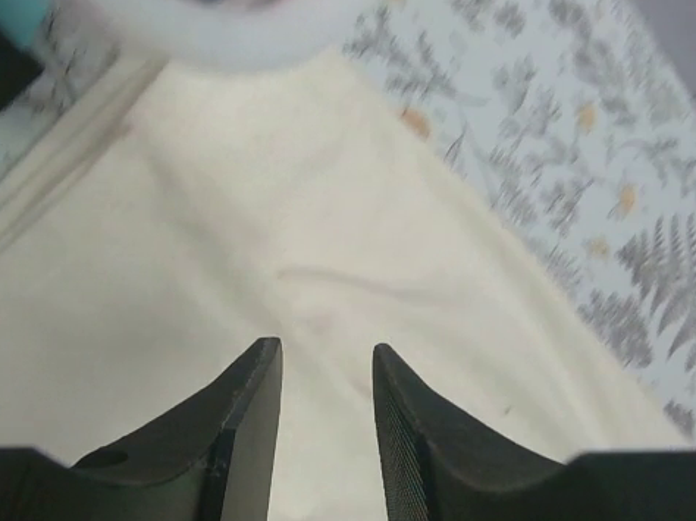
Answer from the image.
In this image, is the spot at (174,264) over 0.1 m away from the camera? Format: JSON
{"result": true}
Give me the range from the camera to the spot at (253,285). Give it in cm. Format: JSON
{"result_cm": 22.8}
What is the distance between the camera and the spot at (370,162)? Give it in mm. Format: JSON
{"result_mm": 262}
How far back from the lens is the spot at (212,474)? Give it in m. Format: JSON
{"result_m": 0.067}
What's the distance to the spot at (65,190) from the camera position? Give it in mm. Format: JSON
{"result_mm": 195}
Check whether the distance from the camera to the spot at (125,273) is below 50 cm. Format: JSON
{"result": true}
